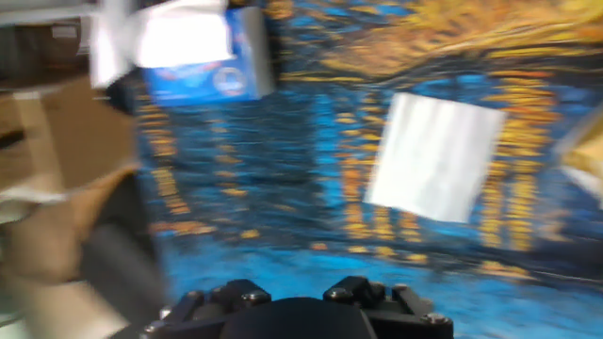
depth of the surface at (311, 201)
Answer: Maybe 54.4 centimetres.
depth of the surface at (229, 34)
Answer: Maybe 45.0 centimetres.
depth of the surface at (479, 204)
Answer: Maybe 45.8 centimetres.
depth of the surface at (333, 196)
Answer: Maybe 52.8 centimetres.
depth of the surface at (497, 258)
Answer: Maybe 47.4 centimetres.
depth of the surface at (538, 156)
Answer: Maybe 41.5 centimetres.
